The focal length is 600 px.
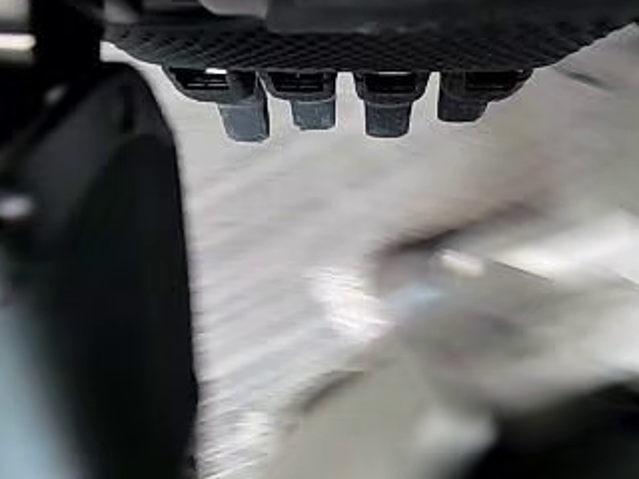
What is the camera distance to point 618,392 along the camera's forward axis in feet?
0.367

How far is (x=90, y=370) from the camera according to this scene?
0.200ft

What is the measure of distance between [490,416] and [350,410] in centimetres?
2.9

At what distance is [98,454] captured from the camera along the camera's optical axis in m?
0.065

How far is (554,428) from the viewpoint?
4.59 inches

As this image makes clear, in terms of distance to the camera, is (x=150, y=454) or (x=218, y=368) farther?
(x=218, y=368)

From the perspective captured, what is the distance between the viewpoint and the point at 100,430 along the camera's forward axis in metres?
0.065

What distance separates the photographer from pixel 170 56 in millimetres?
74

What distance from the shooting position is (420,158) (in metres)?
0.675

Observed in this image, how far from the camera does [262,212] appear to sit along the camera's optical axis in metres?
0.709

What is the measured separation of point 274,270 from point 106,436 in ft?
2.129

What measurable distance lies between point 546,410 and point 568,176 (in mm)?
582

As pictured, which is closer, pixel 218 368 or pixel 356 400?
pixel 356 400

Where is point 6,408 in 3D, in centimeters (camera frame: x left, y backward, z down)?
(2.9, -5.8, 1.6)

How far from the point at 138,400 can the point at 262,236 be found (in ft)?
2.114

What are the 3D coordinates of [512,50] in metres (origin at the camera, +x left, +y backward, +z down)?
(-0.024, -0.075, -0.024)

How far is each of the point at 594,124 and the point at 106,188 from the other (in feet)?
2.210

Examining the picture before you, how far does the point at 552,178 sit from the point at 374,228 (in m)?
0.204

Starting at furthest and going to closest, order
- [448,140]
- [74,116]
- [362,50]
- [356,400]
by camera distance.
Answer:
[448,140], [356,400], [362,50], [74,116]

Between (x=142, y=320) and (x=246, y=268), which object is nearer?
(x=142, y=320)

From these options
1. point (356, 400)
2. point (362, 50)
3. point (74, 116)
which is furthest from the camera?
point (356, 400)

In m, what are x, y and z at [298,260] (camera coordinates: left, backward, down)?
(0.024, -0.708, 0.025)

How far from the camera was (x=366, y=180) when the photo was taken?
0.687 meters
